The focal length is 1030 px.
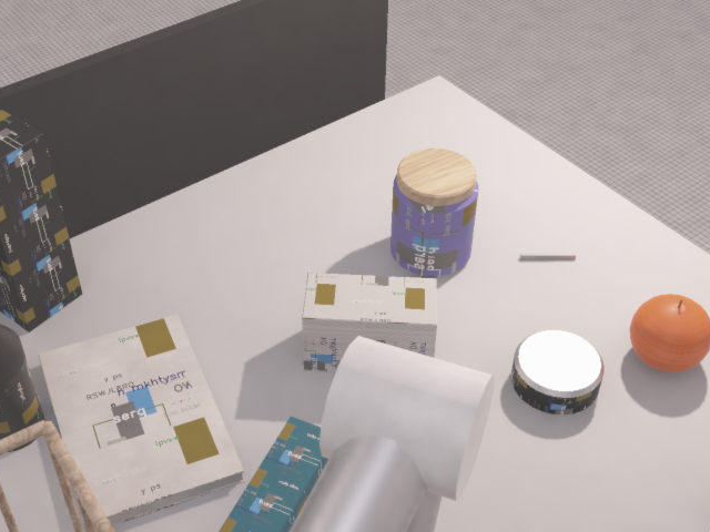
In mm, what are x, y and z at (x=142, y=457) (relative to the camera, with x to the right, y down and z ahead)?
(-193, 174, 928)

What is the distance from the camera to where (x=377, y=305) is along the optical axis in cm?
98.7

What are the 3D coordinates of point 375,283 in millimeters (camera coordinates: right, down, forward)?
(20, 17, 1009)

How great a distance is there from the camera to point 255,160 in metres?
1.28

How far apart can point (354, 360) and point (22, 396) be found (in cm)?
46.2

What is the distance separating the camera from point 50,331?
106.1 cm

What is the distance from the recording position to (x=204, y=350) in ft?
3.43

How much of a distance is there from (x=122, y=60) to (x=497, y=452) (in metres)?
0.65

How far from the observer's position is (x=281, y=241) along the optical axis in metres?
1.17

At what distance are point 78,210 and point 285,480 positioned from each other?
0.58m

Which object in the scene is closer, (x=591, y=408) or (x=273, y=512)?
(x=273, y=512)

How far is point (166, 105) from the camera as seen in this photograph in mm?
1314

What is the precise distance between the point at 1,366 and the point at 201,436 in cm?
19.0

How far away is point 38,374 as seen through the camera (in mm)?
1020

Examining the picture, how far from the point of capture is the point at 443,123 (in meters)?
1.33

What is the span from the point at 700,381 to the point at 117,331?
58.2 cm

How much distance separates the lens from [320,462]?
2.950ft

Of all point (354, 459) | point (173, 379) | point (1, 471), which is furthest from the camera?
point (173, 379)

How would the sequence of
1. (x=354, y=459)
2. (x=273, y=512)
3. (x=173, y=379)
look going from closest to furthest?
(x=354, y=459), (x=273, y=512), (x=173, y=379)

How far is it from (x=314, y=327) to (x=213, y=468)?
0.16 m

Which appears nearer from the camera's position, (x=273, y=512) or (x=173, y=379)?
(x=273, y=512)

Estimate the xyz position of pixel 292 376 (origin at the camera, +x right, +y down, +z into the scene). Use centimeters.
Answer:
(-6.2, 11.0, 102.2)
